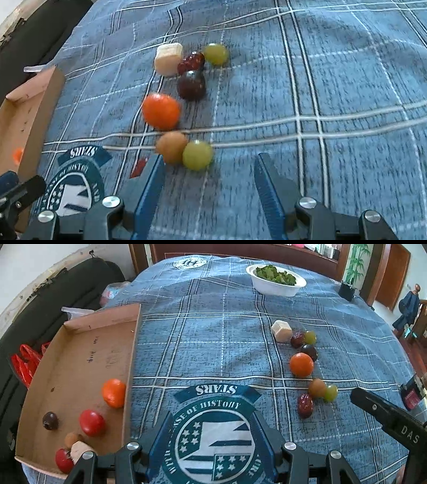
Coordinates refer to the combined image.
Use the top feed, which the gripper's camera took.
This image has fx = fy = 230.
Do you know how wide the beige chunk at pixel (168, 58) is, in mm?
I'd say 28 mm.
